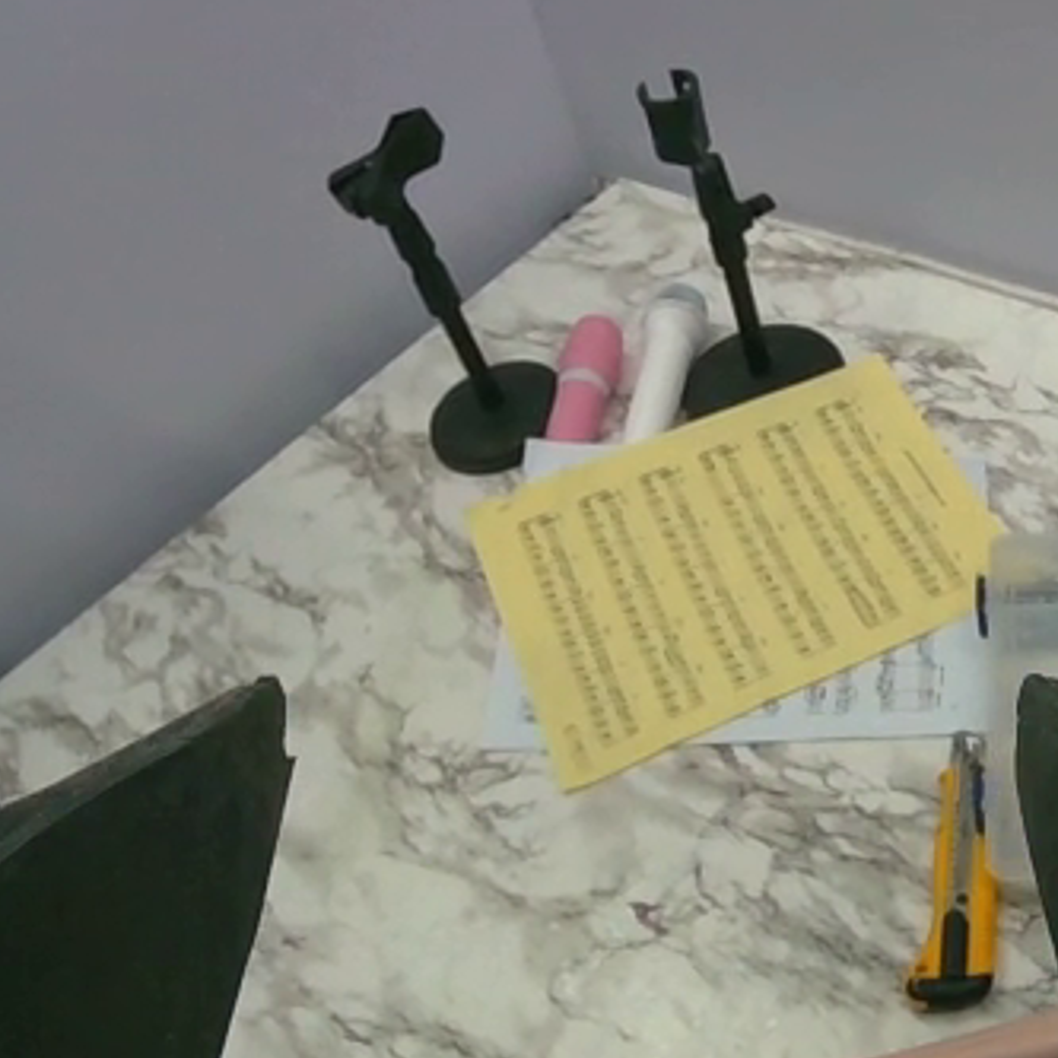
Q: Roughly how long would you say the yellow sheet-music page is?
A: 11.7 inches
